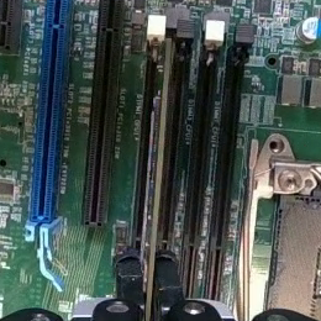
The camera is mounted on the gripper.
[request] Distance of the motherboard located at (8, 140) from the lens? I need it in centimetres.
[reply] 19.2 centimetres.
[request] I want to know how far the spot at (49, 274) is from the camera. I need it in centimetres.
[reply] 18.1 centimetres.
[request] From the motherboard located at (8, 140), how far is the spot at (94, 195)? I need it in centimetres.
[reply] 4.3 centimetres.
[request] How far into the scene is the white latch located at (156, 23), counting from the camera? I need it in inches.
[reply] 6.7 inches.
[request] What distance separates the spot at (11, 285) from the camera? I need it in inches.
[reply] 7.8 inches.
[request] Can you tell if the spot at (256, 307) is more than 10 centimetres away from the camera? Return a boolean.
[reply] True
